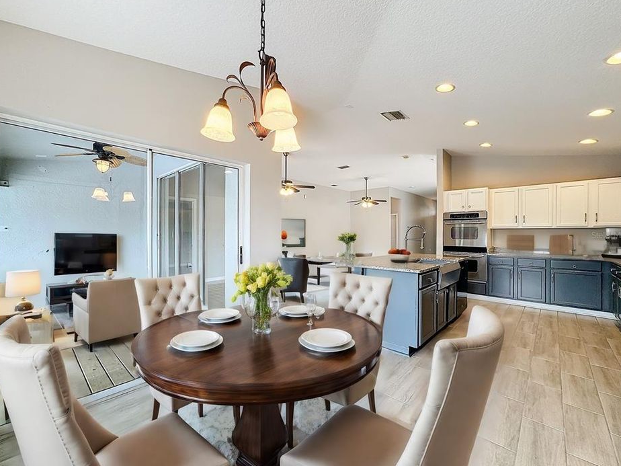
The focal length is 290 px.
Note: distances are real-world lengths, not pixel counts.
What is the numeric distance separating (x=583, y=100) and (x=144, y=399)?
16.6 ft

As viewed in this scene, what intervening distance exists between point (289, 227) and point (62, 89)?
678 cm

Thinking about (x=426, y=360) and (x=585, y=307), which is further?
(x=585, y=307)

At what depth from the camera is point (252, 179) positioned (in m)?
3.47

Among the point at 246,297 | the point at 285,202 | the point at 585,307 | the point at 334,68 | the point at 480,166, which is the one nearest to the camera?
the point at 246,297

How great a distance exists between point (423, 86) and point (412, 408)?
9.78ft

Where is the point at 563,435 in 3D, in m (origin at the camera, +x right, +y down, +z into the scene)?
(1.66, 1.33, 1.89)

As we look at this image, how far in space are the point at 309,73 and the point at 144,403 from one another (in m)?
3.23

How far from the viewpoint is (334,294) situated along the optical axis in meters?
2.32

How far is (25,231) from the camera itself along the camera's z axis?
6.84ft

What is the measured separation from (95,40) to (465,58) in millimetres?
2961

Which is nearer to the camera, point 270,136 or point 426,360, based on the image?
point 426,360

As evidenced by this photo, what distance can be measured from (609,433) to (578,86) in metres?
2.91

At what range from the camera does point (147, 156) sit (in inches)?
105

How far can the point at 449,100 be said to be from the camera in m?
3.29

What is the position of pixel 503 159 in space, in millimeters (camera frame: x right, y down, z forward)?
(3832, -1468, 5763)

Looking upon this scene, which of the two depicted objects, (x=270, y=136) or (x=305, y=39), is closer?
(x=305, y=39)

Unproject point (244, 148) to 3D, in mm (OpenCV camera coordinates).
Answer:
(-774, -996, 3376)

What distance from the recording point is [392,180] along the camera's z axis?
8799 mm

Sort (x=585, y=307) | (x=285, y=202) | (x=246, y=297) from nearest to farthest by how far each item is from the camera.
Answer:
1. (x=246, y=297)
2. (x=585, y=307)
3. (x=285, y=202)

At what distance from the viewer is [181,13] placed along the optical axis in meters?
2.01

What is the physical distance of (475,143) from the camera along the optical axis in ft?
16.3

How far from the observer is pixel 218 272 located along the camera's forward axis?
351cm
